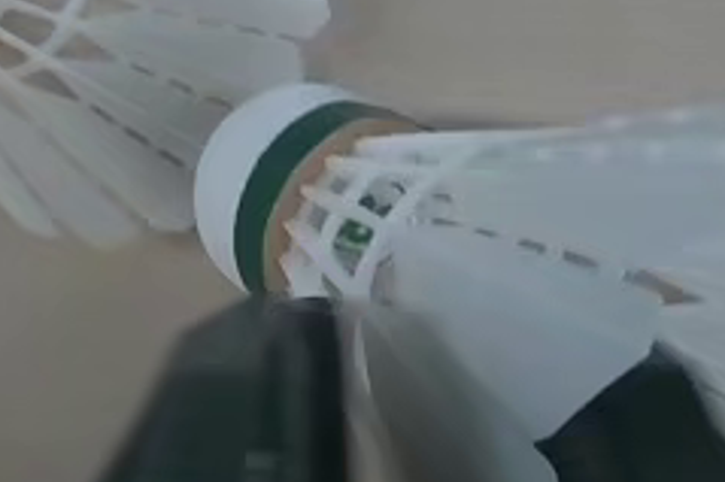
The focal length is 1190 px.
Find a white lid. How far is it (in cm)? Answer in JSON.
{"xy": [250, 128], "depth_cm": 13.6}
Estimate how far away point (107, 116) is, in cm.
16.6
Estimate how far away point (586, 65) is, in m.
0.175
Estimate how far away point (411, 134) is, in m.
0.117
